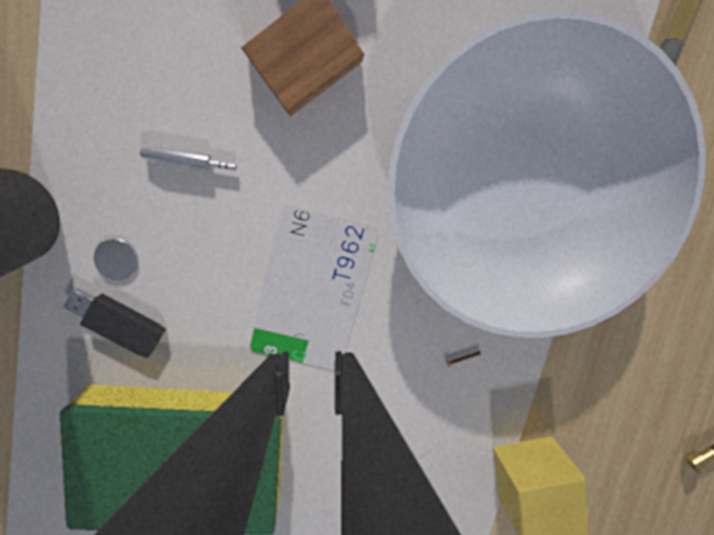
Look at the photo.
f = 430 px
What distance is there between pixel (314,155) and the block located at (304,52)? 5.0 centimetres
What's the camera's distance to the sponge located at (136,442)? 22.7 centimetres
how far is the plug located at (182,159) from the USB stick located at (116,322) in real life 9.6 centimetres
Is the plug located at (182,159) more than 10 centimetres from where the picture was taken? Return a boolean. True
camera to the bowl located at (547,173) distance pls 22.9 centimetres
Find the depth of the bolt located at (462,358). 25.3 centimetres
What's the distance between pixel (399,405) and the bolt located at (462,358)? 4.8 centimetres
